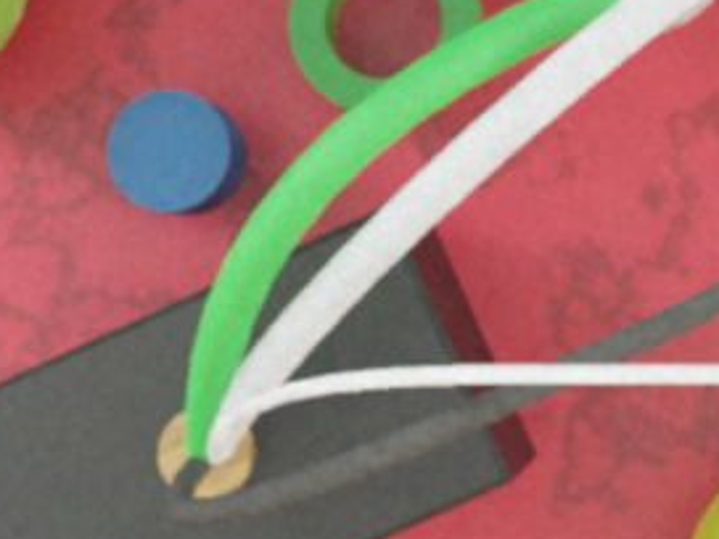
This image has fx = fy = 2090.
Seen from the camera, the surface at column 685, row 165 lies at a depth of 0.566 metres.
The actual distance between the surface at column 146, row 223 and the surface at column 685, row 165 is close to 0.149 metres.
The Euclidean distance from the surface at column 297, row 505 to the surface at column 384, row 93 measures 0.117 metres.
